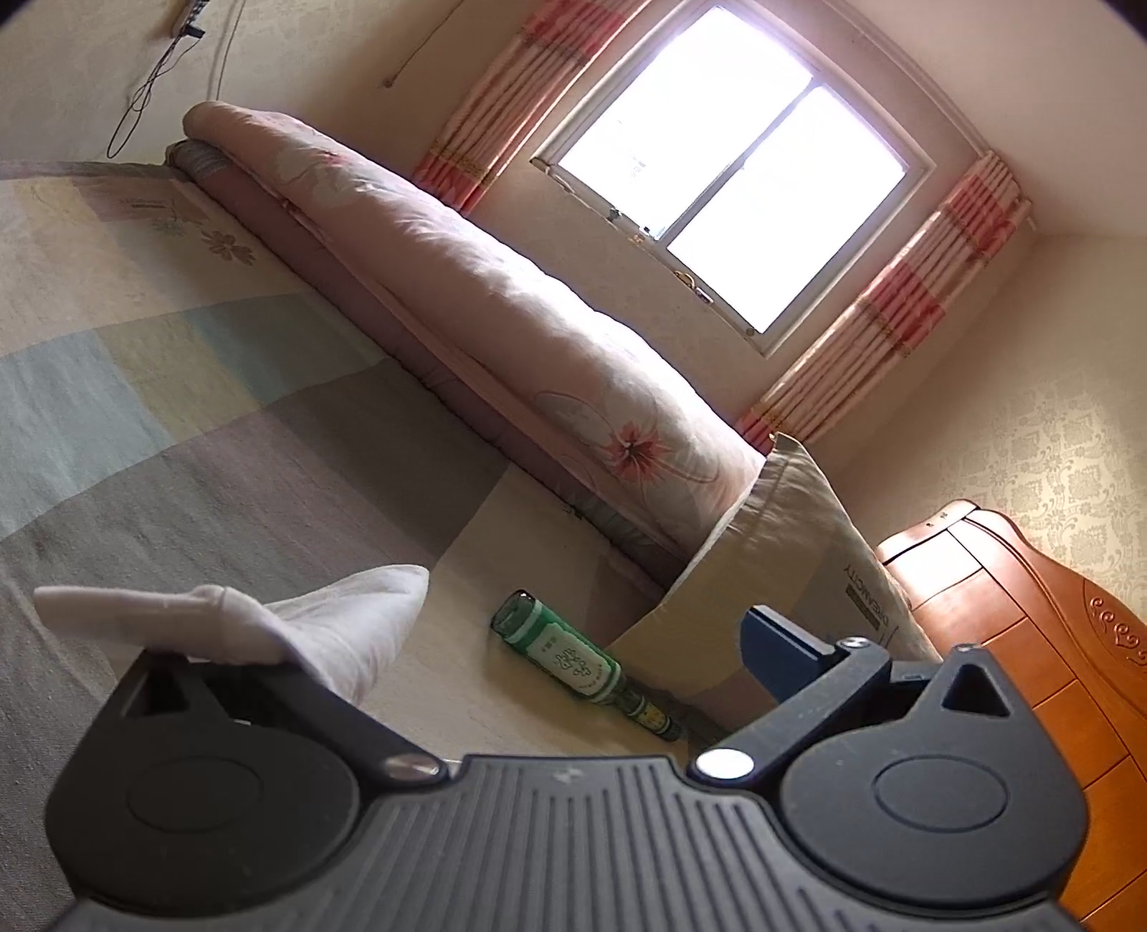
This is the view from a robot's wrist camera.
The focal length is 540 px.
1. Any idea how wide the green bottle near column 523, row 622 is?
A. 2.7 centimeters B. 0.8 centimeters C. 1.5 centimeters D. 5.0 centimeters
D
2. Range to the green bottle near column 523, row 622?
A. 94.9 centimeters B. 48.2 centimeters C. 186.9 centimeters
B
